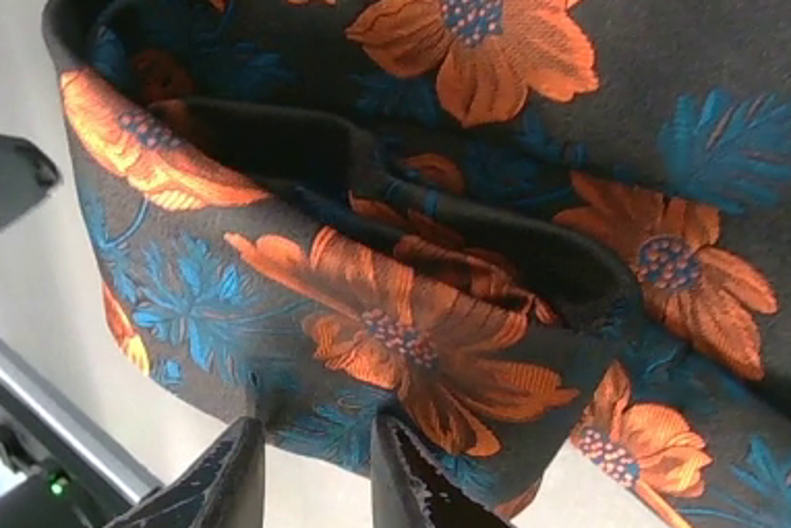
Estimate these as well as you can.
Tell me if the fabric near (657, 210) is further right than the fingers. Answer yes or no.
yes
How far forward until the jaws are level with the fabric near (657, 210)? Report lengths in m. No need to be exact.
0.01 m
